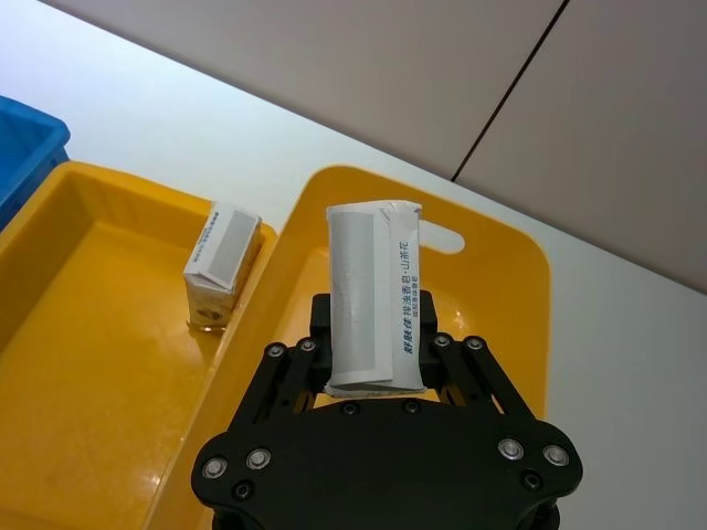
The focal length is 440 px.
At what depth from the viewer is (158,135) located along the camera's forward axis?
1.425ft

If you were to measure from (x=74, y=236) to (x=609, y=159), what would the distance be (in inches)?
18.42

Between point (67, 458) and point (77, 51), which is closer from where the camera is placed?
point (67, 458)

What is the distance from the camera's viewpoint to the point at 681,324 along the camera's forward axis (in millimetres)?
479

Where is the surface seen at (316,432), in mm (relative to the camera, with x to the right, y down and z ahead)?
(-11, 46, 118)

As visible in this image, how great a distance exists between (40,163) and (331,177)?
219mm

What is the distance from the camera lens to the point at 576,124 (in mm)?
374

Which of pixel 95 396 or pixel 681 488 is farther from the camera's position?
pixel 681 488

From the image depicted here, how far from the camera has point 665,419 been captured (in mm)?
421

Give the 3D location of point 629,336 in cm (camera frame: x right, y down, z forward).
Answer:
(28.8, 7.6, 45.3)

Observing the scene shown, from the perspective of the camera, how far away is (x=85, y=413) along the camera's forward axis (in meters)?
0.311

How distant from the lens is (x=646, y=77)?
32.0 centimetres

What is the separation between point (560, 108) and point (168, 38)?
0.409 metres

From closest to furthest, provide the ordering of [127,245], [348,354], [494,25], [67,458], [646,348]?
1. [348,354]
2. [67,458]
3. [494,25]
4. [127,245]
5. [646,348]

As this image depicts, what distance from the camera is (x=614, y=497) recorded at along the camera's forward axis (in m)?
0.374

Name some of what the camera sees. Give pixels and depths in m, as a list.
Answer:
- standing box (221,258): 0.280 m

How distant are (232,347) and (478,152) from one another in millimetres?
319

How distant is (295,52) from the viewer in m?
0.426
